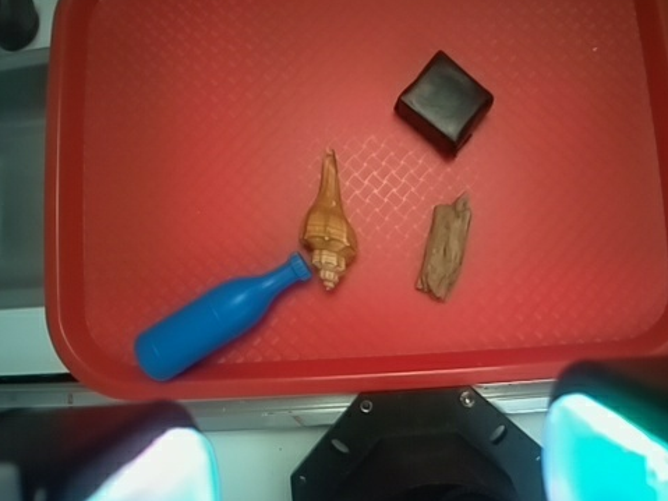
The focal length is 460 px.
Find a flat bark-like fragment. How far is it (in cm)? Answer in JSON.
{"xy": [445, 251], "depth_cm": 27.5}
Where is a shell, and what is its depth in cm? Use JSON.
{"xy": [327, 225], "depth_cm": 26.3}
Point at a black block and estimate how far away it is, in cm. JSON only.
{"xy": [445, 102], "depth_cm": 27.1}
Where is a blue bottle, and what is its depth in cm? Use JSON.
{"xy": [219, 321], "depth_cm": 25.4}
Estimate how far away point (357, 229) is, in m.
0.286
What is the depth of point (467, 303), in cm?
28.5
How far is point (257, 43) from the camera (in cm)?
29.1
